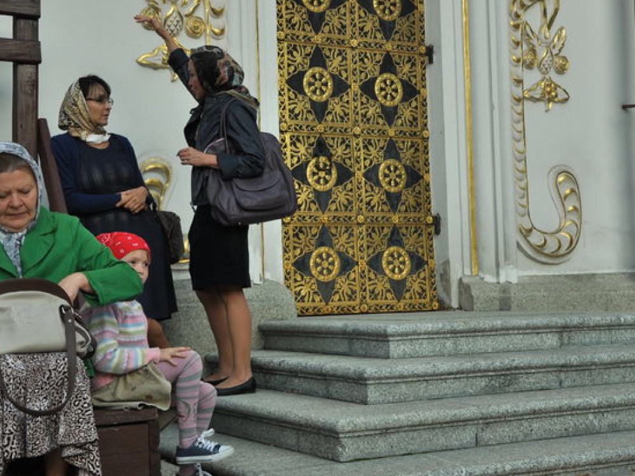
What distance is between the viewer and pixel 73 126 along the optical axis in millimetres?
5527

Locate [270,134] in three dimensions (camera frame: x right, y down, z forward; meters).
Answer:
(-0.24, -0.53, 5.47)

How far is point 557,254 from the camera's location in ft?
25.9

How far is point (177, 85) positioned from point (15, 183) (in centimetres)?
289

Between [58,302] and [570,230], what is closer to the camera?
[58,302]

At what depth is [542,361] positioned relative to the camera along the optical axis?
535 centimetres

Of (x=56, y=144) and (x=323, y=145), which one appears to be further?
(x=323, y=145)

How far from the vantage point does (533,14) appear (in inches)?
312

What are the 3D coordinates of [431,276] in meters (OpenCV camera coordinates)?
(0.83, 0.28, 7.73)

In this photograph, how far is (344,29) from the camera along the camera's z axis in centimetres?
751

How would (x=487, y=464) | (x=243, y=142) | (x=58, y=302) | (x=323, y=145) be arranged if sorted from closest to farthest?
(x=58, y=302), (x=487, y=464), (x=243, y=142), (x=323, y=145)

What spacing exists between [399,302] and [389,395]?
106 inches

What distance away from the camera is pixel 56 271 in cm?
392

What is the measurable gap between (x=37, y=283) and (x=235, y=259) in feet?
5.92

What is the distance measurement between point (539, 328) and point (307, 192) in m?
2.09

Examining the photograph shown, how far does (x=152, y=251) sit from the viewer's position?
5.59m

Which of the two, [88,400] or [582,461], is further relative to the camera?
[582,461]

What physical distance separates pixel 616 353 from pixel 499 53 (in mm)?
2806

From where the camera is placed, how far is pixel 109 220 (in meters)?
5.43

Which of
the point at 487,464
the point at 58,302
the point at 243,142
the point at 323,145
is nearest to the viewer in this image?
the point at 58,302

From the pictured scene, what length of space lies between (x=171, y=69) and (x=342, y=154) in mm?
1475

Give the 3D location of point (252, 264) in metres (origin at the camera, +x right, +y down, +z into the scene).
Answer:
(-0.41, 0.17, 6.72)

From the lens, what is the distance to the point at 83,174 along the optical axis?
17.9ft
